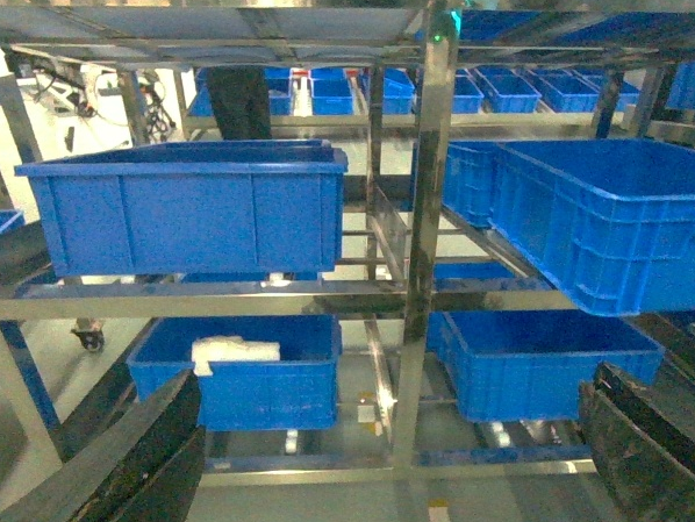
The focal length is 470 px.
Of the point at [271, 50] and the point at [513, 35], nearest the camera position is the point at [513, 35].
The point at [109, 514] sits 6.8 centimetres from the camera.
Along the camera's viewing axis, the point at [169, 202] is 69.7 centimetres out.
